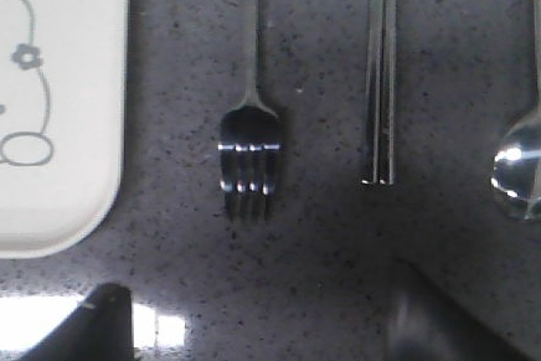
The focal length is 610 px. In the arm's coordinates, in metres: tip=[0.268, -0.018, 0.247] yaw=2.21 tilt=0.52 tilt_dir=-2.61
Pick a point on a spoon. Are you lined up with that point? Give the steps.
Spoon: at (537, 158)
Going straight down, the gripper lands at: (245, 286)
Error right in the picture ~ 0.122 m
Error up in the picture ~ 0.050 m
Picture right, in the arm's axes = (cos(yaw), sin(yaw)) = (cos(2.21), sin(2.21)) = (-0.597, 0.803)
Picture up, in the arm's axes = (-sin(yaw), cos(yaw)) = (-0.803, -0.597)
Move = error right * picture right + error up * picture up = 0.122 * (-0.597, 0.803) + 0.050 * (-0.803, -0.597) = (-0.113, 0.068) m
Goal = tip + move = (0.268, -0.018) + (-0.113, 0.068) = (0.155, 0.050) m
Distance to move = sqrt((-0.113)**2 + 0.068**2) = 0.132 m
Lined up (within 0.02 m)? 0.132 >= 0.02, so no
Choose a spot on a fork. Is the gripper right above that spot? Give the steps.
Fork: at (251, 133)
Going straight down, the gripper lands at: (245, 286)
Error right in the picture ~ 0.003 m
Error up in the picture ~ 0.061 m
Picture right, in the arm's axes = (cos(yaw), sin(yaw)) = (cos(2.21), sin(2.21)) = (-0.597, 0.803)
Picture up, in the arm's axes = (-sin(yaw), cos(yaw)) = (-0.803, -0.597)
Move = error right * picture right + error up * picture up = 0.003 * (-0.597, 0.803) + 0.061 * (-0.803, -0.597) = (-0.051, -0.034) m
Goal = tip + move = (0.268, -0.018) + (-0.051, -0.034) = (0.217, -0.052) m
Distance to move = sqrt((-0.051)**2 + (-0.034)**2) = 0.061 m
Lined up (within 0.02 m)? 0.061 >= 0.02, so no
